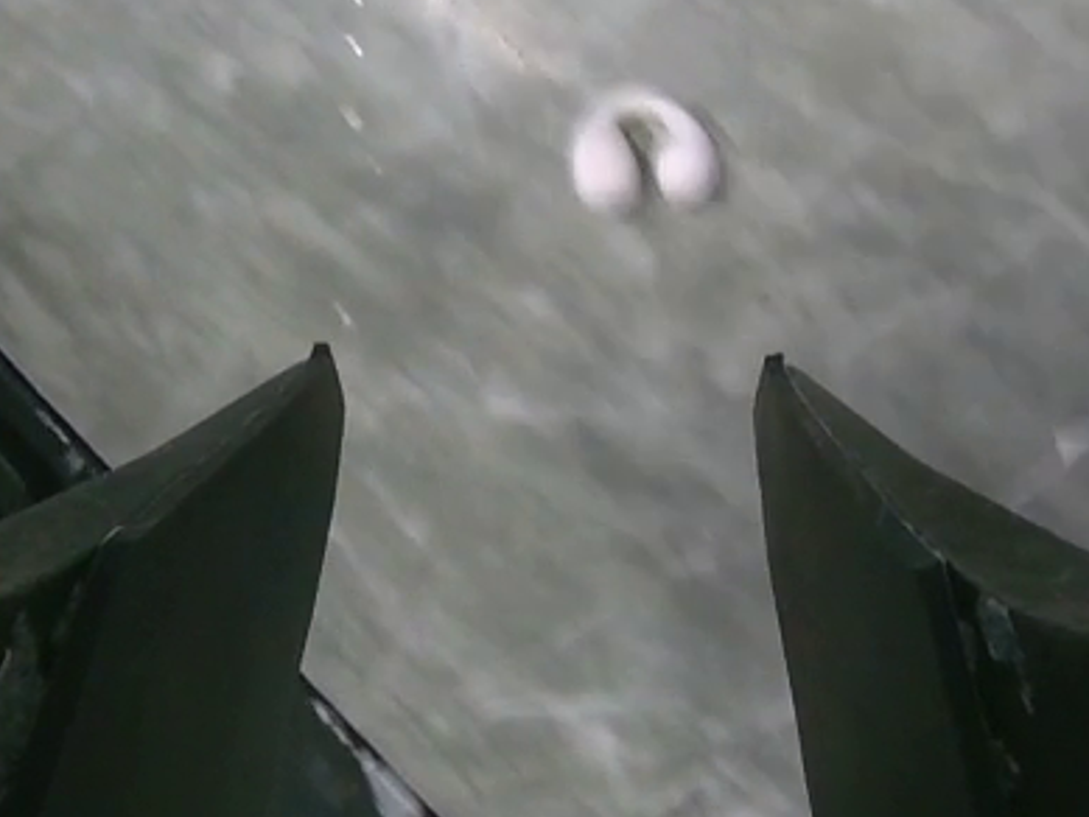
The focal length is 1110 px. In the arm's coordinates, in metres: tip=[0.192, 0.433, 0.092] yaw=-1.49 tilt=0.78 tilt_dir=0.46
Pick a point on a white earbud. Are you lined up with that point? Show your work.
White earbud: pixel (684, 152)
Where the gripper would land if it went straight down: (695, 284)
Offset right in the picture ≈ 0.000 m
Offset up in the picture ≈ 0.026 m
Picture right, in the arm's axes = (cos(yaw), sin(yaw)) = (cos(-1.49), sin(-1.49)) = (0.081, -0.997)
Picture up, in the arm's axes = (-sin(yaw), cos(yaw)) = (0.997, 0.081)
Move = offset right * picture right + offset up * picture up = 0.000 * (0.081, -0.997) + 0.026 * (0.997, 0.081) = (0.026, 0.002) m
New position = tip + move = (0.192, 0.433) + (0.026, 0.002) = (0.218, 0.435) m
Length of the move = sqrt(0.026^2 + 0.002^2) = 0.026 m
Lined up (within 0.02 m)? 0.026 >= 0.02, so no
